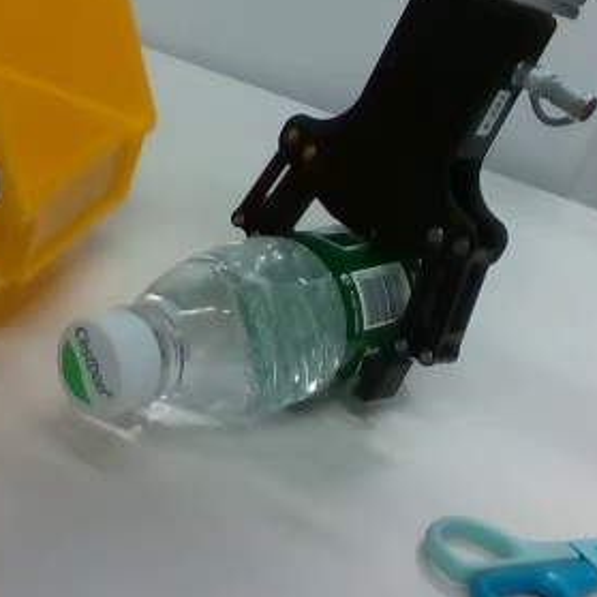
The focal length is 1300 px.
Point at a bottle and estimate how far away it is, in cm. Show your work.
Position in the image: (249, 330)
Opposite edges: (212, 248), (268, 417)
Size in pixels = sqrt((268 - 212)^2 + (417 - 248)^2) = 178 px
Actual size: about 6.1 cm
Distance from the camera = focal length * actual size / size in pixels = 1300 * 6.1 / 178 = 44.6 cm
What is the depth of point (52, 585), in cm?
35.8
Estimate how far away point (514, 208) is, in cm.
76.2
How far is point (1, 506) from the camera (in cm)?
38.4
